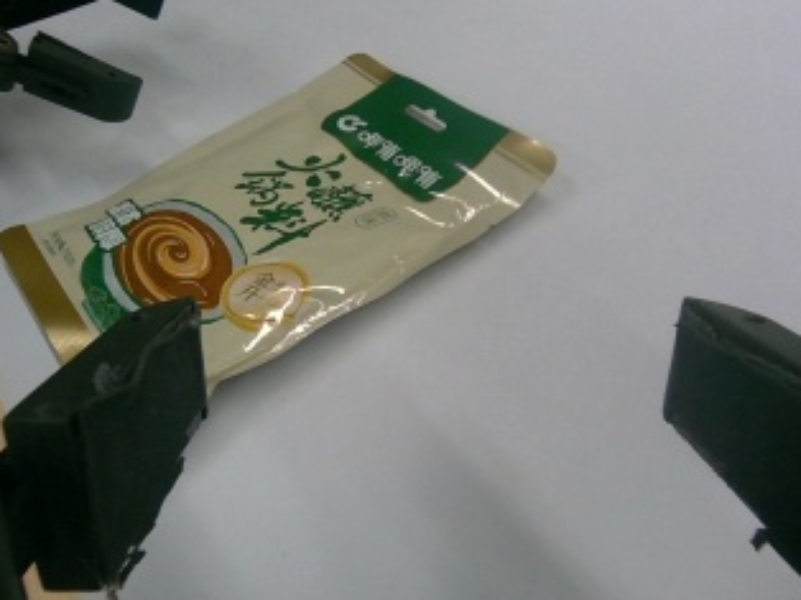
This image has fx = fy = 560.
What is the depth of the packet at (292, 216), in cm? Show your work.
True span ≈ 18.5 cm
Endpoints: (48, 339), (485, 119)
Apparent span = √((485 − 48)² + (339 − 119)²) = 489 px
Depth = focal length × true span / apparent span = 560 × 18.5 / 489 = 21.2 cm
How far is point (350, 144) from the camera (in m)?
0.241
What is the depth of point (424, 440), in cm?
16.7
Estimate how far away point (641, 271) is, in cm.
19.8
